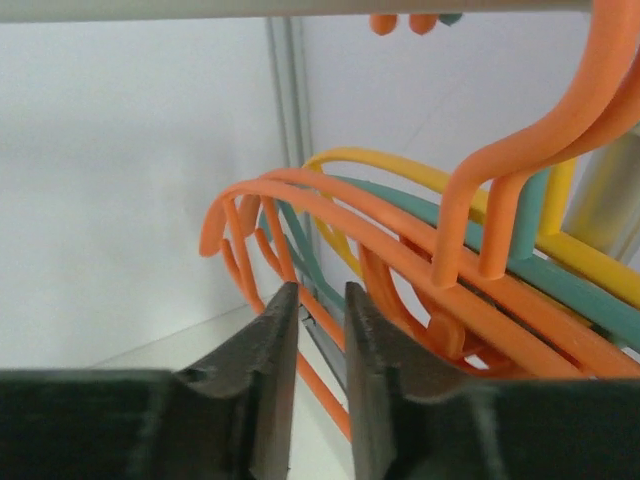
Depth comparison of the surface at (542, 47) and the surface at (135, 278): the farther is the surface at (135, 278).
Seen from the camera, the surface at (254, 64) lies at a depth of 49.8 cm.
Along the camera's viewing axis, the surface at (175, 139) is 50.4 cm out.
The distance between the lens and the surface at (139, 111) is 46.9 cm.
